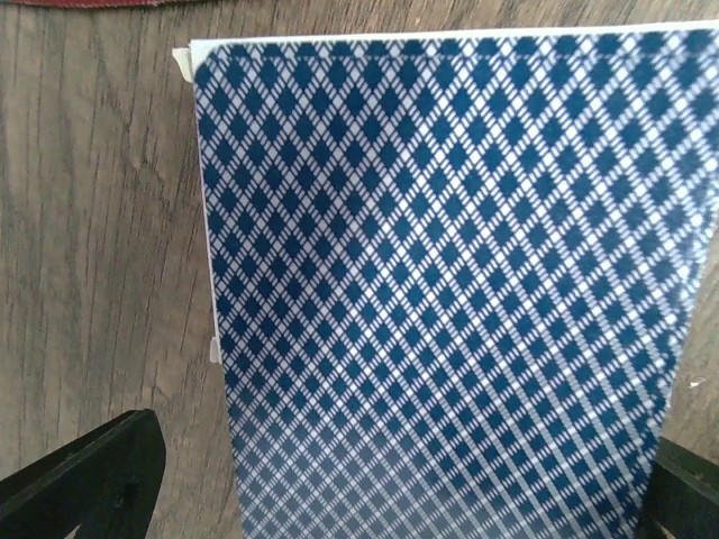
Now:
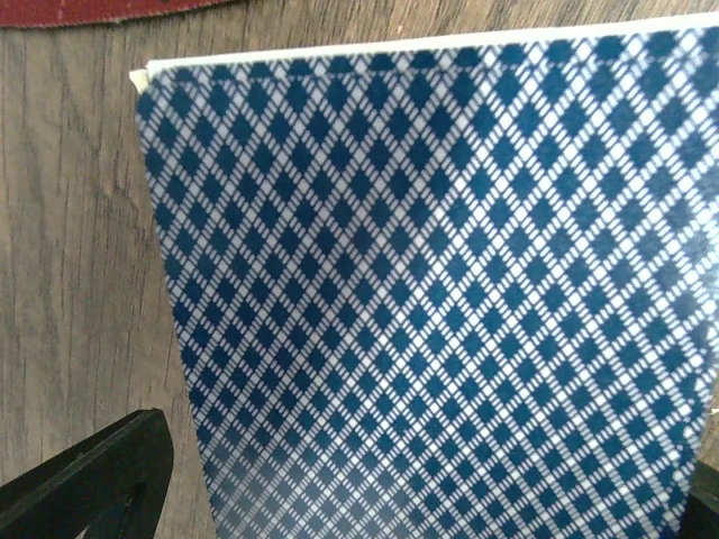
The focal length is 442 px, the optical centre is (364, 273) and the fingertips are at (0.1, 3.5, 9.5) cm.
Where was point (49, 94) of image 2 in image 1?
[86, 71]
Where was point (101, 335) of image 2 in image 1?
[122, 301]
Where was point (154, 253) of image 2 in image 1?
[178, 224]
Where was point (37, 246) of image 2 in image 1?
[65, 214]
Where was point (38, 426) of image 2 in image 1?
[57, 388]
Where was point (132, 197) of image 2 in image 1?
[158, 170]
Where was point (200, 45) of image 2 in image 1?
[231, 29]
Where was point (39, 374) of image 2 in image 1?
[60, 338]
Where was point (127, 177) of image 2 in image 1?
[155, 152]
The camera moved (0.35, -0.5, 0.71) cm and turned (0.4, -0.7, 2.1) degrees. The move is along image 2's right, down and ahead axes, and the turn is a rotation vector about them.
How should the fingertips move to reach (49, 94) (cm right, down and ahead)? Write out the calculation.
Same point in image 1: (86, 71)
Lens distortion: small
Corrected for the turn = (86, 71) rotated by (-0.4, 0.7, -2.1) degrees = (87, 86)
Shift in x = 87 - 49 = 38 px
Pixels from centre = 87 - 364 = -277 px
Depth = (focal length × move right - pixels from centre × move ahead) / shift = (442 × 0.35 - (-277) × 0.71) / 38 = (154.7 - (-196.67)) / 38 = 351.37 / 38 = 9.2 cm
Right of the camera = (x - centre x) × depth / focal length = (49 - 364) × 9.2 / 442 = -6.6 cm
Down from the camera = (y - centre y) × depth / focal length = (94 - 273) × 9.2 / 442 = -3.7 cm
Offset = (right, down, depth) - fingertips = (-6.6, -3.7, 9.2) - (0.1, 3.5, 9.5) = (-6.7, -7.2, -0.3) cm
Between the fingers? no
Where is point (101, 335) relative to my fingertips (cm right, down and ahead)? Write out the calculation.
Same point in image 1: (122, 301)
Lens distortion: small
Corrected for the turn = (122, 301) rotated by (-0.4, 0.7, -2.1) degrees = (130, 313)
Shift in x = 130 - 101 = 29 px
Pixels from centre = 130 - 364 = -234 px
Depth = (focal length × move right - pixels from centre × move ahead) / shift = (442 × 0.35 - (-234) × 0.71) / 29 = (154.7 - (-166.14)) / 29 = 320.84 / 29 = 11.1 cm
Right of the camera = (x - centre x) × depth / focal length = (101 - 364) × 11.1 / 442 = -6.6 cm
Down from the camera = (y - centre y) × depth / focal length = (335 - 273) × 11.1 / 442 = 1.6 cm
Offset = (right, down, depth) - fingertips = (-6.6, 1.6, 11.1) - (0.1, 3.5, 9.5) = (-6.7, -1.9, 1.6) cm
Between the fingers? no
